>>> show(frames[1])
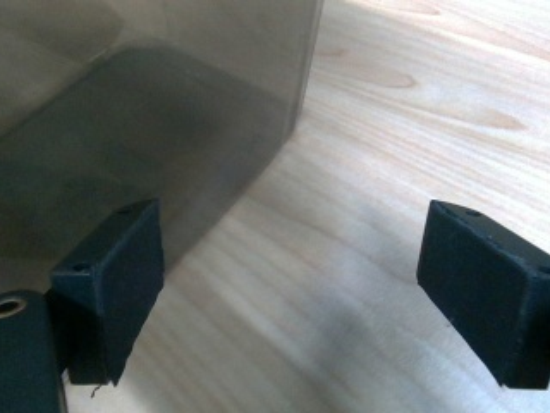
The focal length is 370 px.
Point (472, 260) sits 83 millimeters from the camera.
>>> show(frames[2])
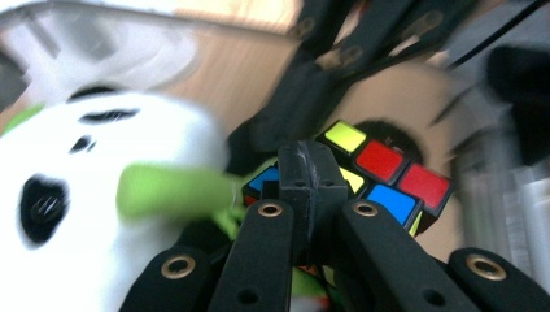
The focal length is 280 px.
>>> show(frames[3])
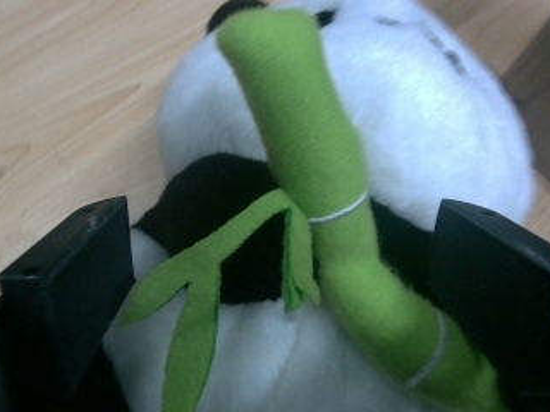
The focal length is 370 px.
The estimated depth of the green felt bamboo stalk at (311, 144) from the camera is 67 millimeters.
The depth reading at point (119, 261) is 92 millimeters.
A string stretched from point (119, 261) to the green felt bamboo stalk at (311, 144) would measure 58 millimeters.
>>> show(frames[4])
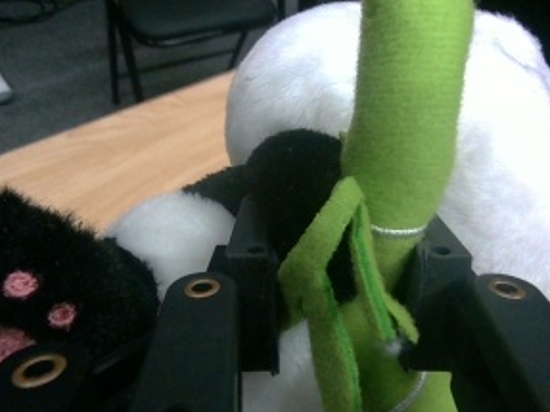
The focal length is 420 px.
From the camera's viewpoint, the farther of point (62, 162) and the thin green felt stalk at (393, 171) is point (62, 162).
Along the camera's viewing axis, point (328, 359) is 78 millimeters out.
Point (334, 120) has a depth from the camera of 106 millimeters.
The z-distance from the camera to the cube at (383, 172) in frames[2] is 99 millimeters.
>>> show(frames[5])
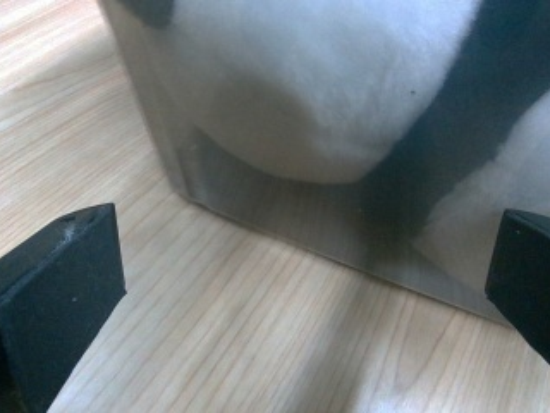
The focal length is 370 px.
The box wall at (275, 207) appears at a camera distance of 135 millimeters.
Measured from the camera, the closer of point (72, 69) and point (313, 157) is point (313, 157).
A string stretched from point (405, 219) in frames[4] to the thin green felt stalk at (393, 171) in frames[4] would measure 10 millimeters.
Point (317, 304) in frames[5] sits 145 millimeters from the camera.
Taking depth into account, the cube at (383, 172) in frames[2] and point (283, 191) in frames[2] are 44 millimeters apart.
